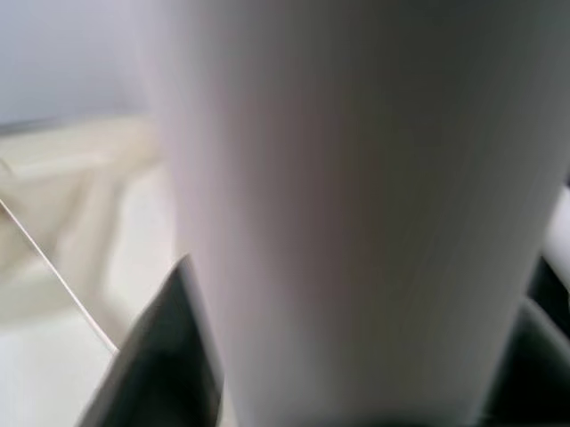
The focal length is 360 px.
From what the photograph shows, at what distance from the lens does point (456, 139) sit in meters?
0.060

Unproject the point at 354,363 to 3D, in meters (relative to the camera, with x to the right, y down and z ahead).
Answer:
(0.016, 0.035, 0.083)

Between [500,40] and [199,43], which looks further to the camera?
[199,43]

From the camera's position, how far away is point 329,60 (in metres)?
0.062

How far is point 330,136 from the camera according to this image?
0.217ft

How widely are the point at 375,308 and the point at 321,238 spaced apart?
0.059ft

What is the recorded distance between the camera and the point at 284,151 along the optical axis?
0.071 metres

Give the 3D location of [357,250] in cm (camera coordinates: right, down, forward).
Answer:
(1.4, 0.8, 7.0)

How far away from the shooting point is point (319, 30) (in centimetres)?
6.1

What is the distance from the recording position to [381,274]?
69mm

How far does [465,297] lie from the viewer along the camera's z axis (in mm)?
66

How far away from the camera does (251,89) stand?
64 mm

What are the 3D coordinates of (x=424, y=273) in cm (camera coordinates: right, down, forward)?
(2.6, 1.2, 6.7)

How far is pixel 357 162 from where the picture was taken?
6.6 cm

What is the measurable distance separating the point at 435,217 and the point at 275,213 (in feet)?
0.101

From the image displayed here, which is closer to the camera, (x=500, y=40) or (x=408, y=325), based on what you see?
(x=500, y=40)

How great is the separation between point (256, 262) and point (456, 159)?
0.046 metres

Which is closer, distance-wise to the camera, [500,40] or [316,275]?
[500,40]

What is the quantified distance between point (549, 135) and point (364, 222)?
0.115 feet

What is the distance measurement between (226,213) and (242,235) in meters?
0.017

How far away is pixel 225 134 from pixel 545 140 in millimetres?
56
